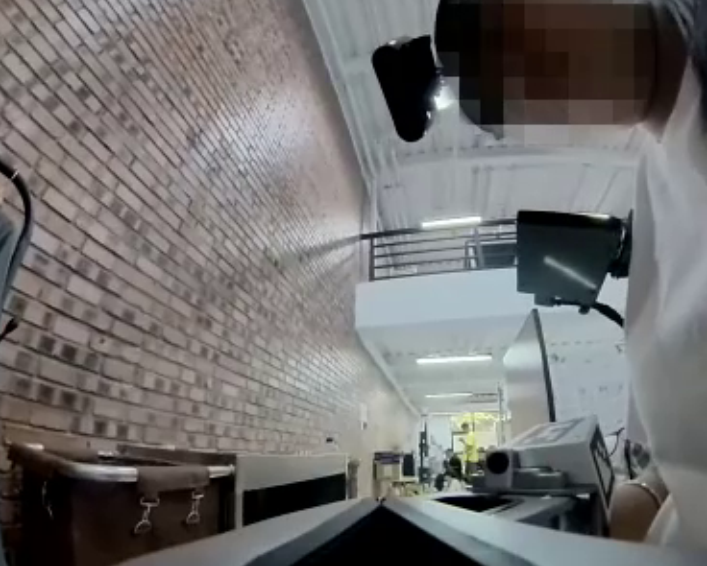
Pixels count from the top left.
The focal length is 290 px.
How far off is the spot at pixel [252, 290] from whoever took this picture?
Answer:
~1.46 meters
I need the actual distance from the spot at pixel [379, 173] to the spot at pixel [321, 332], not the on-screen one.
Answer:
~2.39 meters
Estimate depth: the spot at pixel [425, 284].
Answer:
~2.77 meters
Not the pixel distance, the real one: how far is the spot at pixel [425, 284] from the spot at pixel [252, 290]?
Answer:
~1.78 meters
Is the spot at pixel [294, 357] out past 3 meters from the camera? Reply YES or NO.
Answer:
NO
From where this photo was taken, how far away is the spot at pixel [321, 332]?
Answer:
~2.20 meters
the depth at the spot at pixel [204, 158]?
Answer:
~1.22 meters
